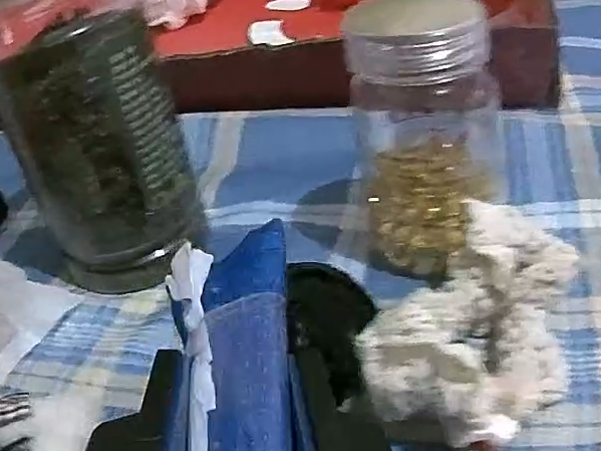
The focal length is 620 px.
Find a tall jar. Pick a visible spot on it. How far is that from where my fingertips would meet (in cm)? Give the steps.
Where the fingertips would meet: pixel (237, 381), depth ≈ 12.9 cm
Tall jar: pixel (50, 12), depth ≈ 16.2 cm
Forward = object depth - fingertip depth = 16.2 - 12.9 = 3.3 cm
Right of the fingertips ≈ -5.2 cm
Down from the fingertips ≈ -9.2 cm
Straight-line distance = √(forward² + right² + down²) = √(3.3² + (-5.2)² + (-9.2)²) = 11.1 cm
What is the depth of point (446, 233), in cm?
17.9
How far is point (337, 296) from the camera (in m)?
0.158
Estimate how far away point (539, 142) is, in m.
0.227
